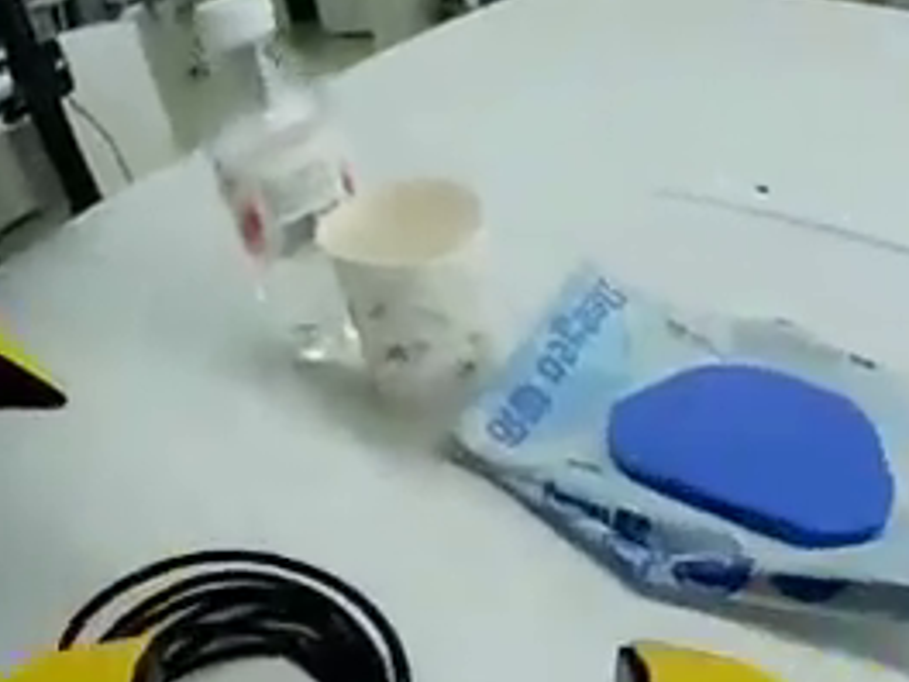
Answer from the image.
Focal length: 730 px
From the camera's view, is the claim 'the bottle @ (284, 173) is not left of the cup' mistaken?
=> yes
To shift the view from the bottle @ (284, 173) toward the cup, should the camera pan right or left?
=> right
